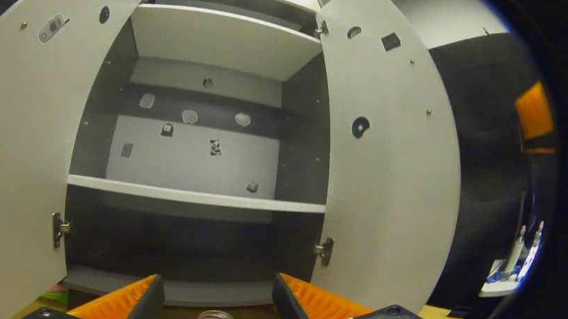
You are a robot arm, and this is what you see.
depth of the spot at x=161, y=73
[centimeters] About 50.0 cm.
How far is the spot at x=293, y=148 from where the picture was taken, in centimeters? 57.2 cm, roughly.
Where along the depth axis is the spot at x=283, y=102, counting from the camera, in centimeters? Somewhere near 65.6 cm.
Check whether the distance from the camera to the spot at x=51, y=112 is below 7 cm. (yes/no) no
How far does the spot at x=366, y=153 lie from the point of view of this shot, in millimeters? Close to 337 mm.
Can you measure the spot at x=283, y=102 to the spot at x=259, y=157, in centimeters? 20.3 cm
